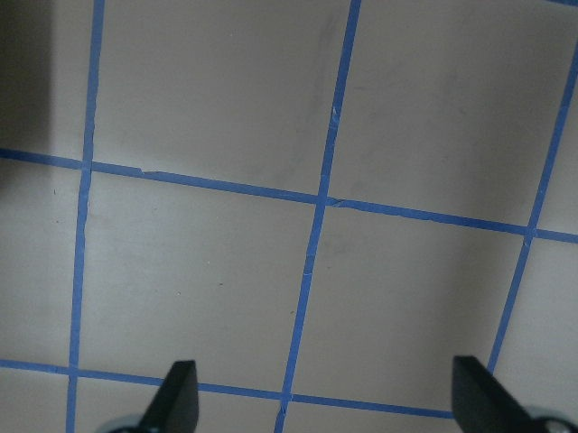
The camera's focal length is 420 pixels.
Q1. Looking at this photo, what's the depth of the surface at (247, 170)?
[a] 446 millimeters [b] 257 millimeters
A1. [a]

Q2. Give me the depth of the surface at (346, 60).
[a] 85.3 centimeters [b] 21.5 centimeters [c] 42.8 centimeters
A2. [c]

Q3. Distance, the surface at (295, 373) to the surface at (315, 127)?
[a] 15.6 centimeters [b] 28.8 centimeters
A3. [b]

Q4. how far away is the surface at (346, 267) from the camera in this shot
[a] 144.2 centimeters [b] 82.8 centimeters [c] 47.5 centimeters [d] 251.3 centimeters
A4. [c]

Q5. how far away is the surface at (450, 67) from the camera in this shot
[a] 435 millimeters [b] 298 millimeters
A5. [a]

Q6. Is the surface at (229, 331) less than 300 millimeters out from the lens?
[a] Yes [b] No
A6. [b]

